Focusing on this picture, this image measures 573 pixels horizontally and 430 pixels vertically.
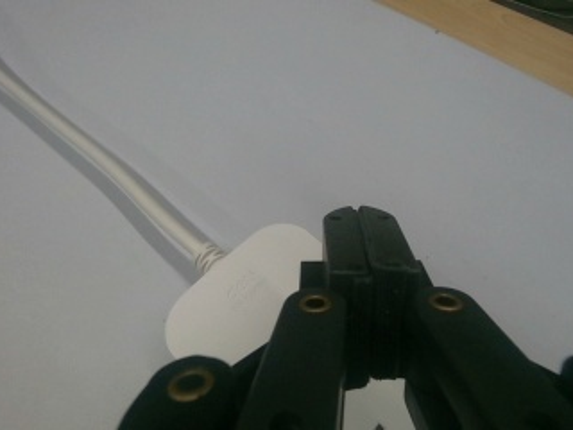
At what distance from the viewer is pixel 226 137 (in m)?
0.234

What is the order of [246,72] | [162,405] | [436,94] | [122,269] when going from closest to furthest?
1. [162,405]
2. [122,269]
3. [436,94]
4. [246,72]

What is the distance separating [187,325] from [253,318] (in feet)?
0.078

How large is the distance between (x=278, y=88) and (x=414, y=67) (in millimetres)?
95

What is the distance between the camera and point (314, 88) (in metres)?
0.254

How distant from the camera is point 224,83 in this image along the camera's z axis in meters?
0.261

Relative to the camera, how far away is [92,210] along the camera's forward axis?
21.0cm

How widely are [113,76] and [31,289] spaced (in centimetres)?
15.4

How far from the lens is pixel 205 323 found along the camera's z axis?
0.141 m

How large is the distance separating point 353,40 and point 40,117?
21.4 centimetres

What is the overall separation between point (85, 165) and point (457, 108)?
0.225 metres

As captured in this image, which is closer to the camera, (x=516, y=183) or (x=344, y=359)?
(x=344, y=359)

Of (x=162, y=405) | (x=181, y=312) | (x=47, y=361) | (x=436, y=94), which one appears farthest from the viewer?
(x=436, y=94)

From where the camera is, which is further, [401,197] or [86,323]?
[401,197]

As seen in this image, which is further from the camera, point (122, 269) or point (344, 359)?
point (122, 269)

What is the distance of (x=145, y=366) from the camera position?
165 mm

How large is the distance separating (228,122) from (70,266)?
116 mm

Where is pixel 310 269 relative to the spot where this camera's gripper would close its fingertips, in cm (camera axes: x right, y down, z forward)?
(-1.1, 0.6, -2.4)

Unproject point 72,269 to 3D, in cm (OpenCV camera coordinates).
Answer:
(-10.2, 2.6, 19.2)

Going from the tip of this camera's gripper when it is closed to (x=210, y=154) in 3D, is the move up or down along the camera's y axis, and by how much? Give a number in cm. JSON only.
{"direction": "up", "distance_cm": 4.1}

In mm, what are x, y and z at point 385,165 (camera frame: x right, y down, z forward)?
(56, -28, 215)

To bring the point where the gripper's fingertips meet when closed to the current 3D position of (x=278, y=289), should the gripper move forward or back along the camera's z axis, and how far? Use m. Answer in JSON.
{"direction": "forward", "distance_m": 0.034}

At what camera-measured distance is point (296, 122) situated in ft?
0.780

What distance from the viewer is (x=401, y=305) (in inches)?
2.97

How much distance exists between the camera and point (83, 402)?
0.160 m

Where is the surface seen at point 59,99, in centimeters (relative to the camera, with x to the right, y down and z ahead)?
(-14.6, -7.5, 26.0)

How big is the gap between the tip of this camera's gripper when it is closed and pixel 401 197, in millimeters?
103
